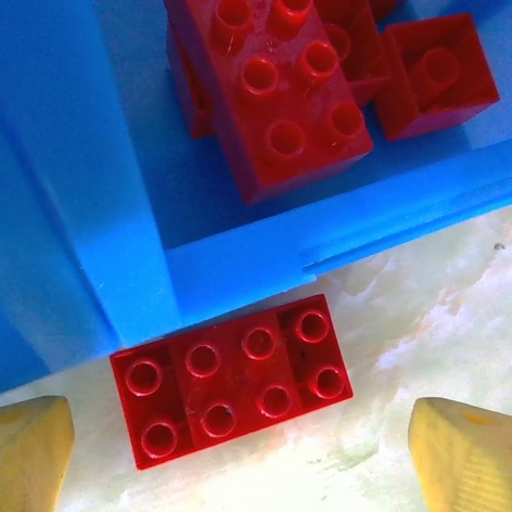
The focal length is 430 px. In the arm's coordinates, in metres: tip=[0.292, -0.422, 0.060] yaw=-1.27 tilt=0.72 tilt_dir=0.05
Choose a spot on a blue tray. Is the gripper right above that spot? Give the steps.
Blue tray: pixel (101, 231)
Going straight down, the gripper lands at: (222, 381)
Offset right in the image ≈ -0.028 m
Offset up in the image ≈ 0.025 m
Image right, in the arm's axes = (cos(yaw), sin(yaw)) = (cos(-1.27), sin(-1.27)) = (0.296, -0.955)
Image up, in the arm's axes = (-sin(yaw), cos(yaw)) = (0.955, 0.296)
Move = offset right × image right + offset up × image up = -0.028 × (0.296, -0.955) + 0.025 × (0.955, 0.296) = (0.016, 0.034) m
Goal = tip + move = (0.292, -0.422) + (0.016, 0.034) = (0.308, -0.388) m
Length of the move = √(0.016² + 0.034²) = 0.038 m
Lined up (within 0.02 m)? 0.038 ≥ 0.02, so no
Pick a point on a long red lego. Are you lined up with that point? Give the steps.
Long red lego: pixel (290, 124)
Going straight down, the gripper lands at: (222, 381)
Offset right in the image ≈ 0.008 m
Offset up in the image ≈ 0.060 m
Image right, in the arm's axes = (cos(yaw), sin(yaw)) = (cos(-1.27), sin(-1.27)) = (0.296, -0.955)
Image up, in the arm's axes = (-sin(yaw), cos(yaw)) = (0.955, 0.296)
Move = offset right × image right + offset up × image up = 0.008 × (0.296, -0.955) + 0.060 × (0.955, 0.296) = (0.060, 0.010) m
Goal = tip + move = (0.292, -0.422) + (0.060, 0.010) = (0.352, -0.412) m
Length of the move = √(0.060² + 0.010²) = 0.061 m
Lined up (within 0.02 m)? 0.061 ≥ 0.02, so no
